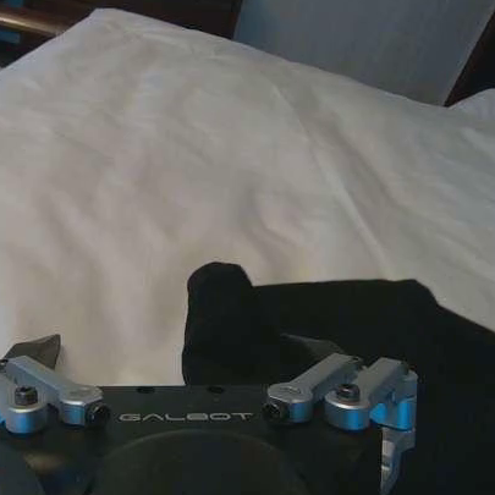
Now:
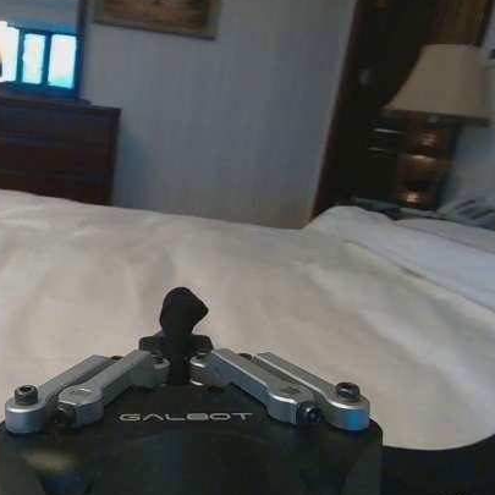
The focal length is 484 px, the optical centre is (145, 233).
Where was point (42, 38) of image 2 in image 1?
out of view
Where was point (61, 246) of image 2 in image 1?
[201, 62]
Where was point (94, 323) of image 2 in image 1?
[247, 119]
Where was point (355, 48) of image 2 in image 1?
out of view
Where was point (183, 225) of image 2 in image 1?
[321, 74]
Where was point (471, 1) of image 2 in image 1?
out of view
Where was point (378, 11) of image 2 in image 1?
out of view
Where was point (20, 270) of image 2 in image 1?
[164, 71]
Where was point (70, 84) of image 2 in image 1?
out of view
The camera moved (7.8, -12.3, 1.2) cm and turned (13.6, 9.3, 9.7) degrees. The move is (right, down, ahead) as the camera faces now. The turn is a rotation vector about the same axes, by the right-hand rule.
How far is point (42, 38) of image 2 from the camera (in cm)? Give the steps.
Same point in image 1: out of view, so can't triangulate
Estimated depth ~ 296.1 cm
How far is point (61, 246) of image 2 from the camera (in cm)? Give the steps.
Same point in image 1: (201, 62)
Lens distortion: small
Corrected for the turn = (201, 62) rotated by (-13.6, -9.3, -9.7) degrees = (103, 183)
Shift in y = 183 - 246 = -63 px
Pixels from centre = 183 - 233 = -50 px
Depth = (focal length * move down - pixels from centre * move ahead) / shift = (484 * (-12.3) - (-50) * 1.2) / (-63) = (-5953.2 - (-60)) / (-63) = -5893.2 / (-63) = 93.5 cm
